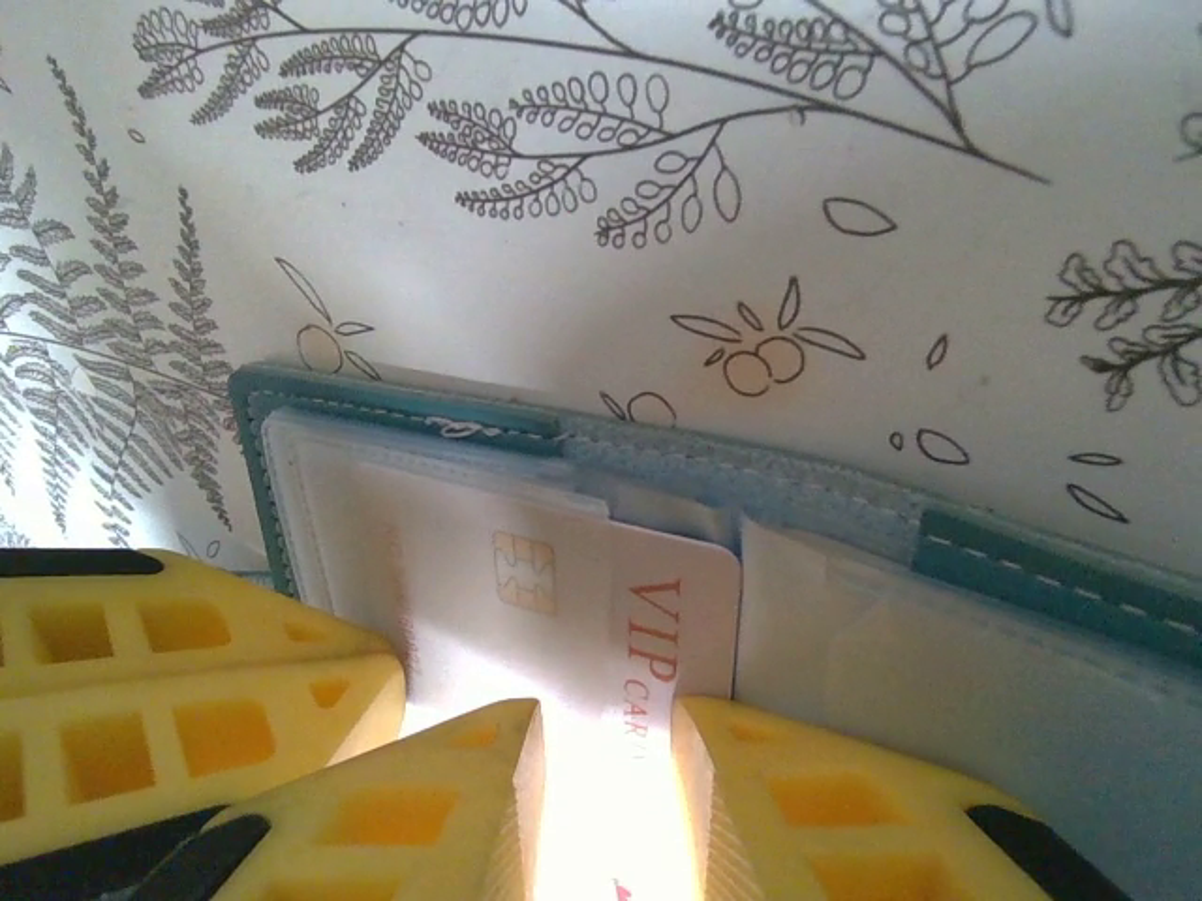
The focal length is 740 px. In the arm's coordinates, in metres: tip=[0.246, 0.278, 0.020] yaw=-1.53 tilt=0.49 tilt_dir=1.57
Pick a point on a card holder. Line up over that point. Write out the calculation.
Card holder: at (936, 629)
Going straight down, the gripper lands at: (627, 712)
Offset right in the picture: about 0.034 m
Offset up in the picture: about 0.024 m
Picture right, in the arm's axes = (cos(yaw), sin(yaw)) = (cos(-1.53), sin(-1.53)) = (0.041, -0.999)
Picture up, in the arm's axes = (-sin(yaw), cos(yaw)) = (0.999, 0.041)
Move = offset right * picture right + offset up * picture up = 0.034 * (0.041, -0.999) + 0.024 * (0.999, 0.041) = (0.025, -0.033) m
New position = tip + move = (0.246, 0.278) + (0.025, -0.033) = (0.271, 0.245) m
Length of the move = sqrt(0.025^2 + (-0.033)^2) = 0.041 m
Lined up before the move (within 0.02 m)? 0.041 >= 0.02, so no
